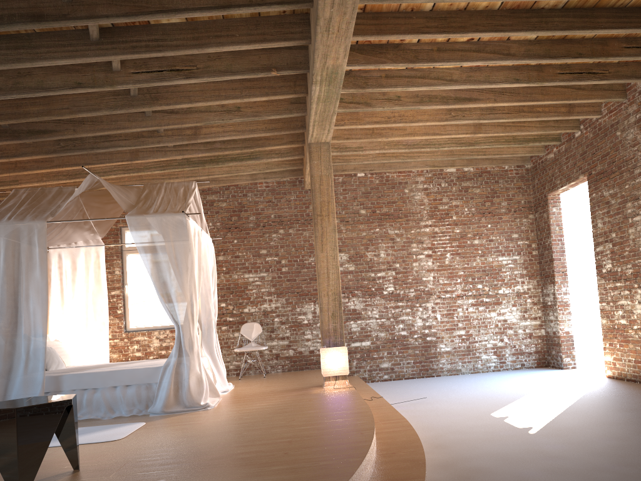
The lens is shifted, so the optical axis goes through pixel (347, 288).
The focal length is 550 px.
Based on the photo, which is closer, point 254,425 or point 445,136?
point 254,425

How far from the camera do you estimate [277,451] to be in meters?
3.64

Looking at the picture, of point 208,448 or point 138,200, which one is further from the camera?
point 138,200

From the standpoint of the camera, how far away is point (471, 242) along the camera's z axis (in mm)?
9919

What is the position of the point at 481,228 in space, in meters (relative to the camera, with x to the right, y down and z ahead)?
(2.39, -1.07, 9.96)

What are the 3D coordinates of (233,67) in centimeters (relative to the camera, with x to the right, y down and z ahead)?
(-115, -219, 549)

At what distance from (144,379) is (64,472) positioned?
2.39 metres

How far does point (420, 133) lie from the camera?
8066 millimetres

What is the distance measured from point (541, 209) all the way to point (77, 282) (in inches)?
298

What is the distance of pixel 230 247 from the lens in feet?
31.2

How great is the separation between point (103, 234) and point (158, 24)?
346 cm

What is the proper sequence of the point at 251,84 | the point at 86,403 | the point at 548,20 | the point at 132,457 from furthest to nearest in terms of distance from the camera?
the point at 251,84, the point at 86,403, the point at 548,20, the point at 132,457

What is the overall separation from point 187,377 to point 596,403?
4458mm

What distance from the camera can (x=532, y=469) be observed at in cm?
386

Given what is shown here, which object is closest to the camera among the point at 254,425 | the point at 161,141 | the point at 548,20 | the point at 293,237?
the point at 254,425

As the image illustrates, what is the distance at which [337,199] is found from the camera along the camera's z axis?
974 centimetres

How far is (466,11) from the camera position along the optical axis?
16.9 ft

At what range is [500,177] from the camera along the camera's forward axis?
33.0 feet

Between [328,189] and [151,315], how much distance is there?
13.9 ft

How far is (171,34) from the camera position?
4869 mm

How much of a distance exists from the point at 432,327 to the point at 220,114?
204 inches

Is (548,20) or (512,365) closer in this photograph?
(548,20)

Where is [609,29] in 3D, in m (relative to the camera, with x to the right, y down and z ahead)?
(2.49, -2.47, 5.27)
